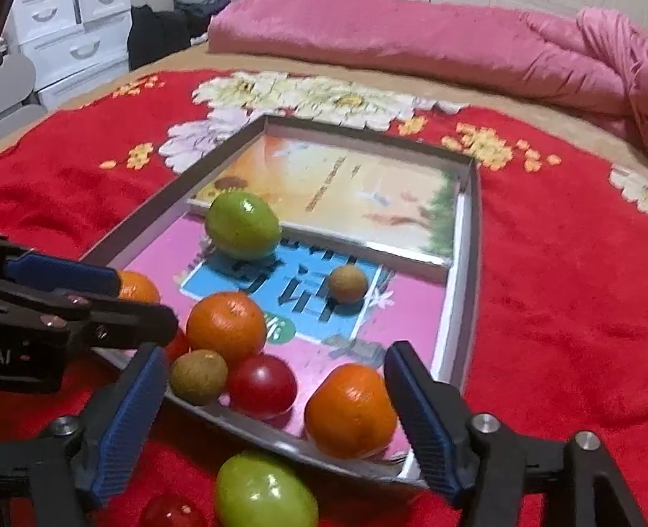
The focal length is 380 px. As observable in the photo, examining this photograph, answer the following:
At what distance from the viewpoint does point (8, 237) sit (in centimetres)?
26.5

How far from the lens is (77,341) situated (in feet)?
0.294

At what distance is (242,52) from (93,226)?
2.010 feet

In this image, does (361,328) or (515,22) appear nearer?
(361,328)

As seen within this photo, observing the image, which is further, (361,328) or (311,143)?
(311,143)

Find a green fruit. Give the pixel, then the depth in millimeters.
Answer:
[265,507], 121 millimeters

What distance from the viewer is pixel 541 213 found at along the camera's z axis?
300mm

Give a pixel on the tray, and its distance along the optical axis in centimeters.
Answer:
[464, 248], 26.0 centimeters

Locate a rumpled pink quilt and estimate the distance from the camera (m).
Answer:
[436,43], 0.599 m

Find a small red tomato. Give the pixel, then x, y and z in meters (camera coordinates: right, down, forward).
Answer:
[174,523], at (-0.058, 0.109, 0.121)

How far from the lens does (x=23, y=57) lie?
80.5cm

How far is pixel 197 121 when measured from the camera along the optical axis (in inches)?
16.25

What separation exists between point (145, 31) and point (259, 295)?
63.54 inches

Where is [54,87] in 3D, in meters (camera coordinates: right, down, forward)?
(-0.952, -0.632, 0.999)

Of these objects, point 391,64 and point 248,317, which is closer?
point 248,317

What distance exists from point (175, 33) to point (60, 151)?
4.587 feet

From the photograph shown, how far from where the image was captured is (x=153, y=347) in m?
0.101

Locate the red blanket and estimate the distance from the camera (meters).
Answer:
(561,309), 0.223 meters

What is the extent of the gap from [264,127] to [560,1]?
2.546 meters

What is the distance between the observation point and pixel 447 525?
134mm

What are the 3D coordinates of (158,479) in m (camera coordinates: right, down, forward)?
(-0.074, 0.104, 0.146)

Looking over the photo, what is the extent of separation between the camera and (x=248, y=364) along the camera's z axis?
16.5 cm
